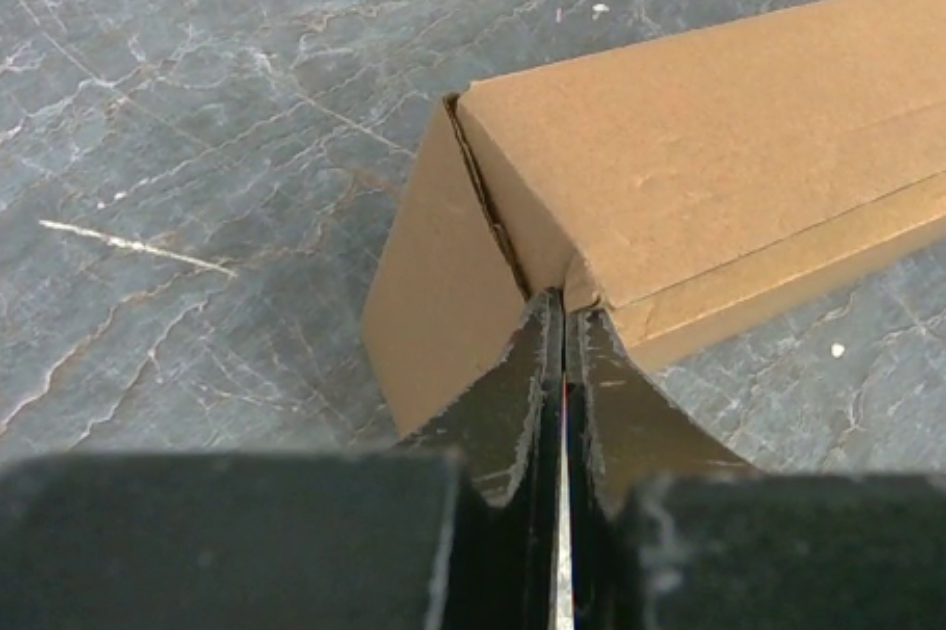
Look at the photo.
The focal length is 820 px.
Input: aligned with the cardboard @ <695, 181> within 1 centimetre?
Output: no
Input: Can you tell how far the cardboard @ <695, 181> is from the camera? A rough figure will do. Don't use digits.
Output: sixteen centimetres
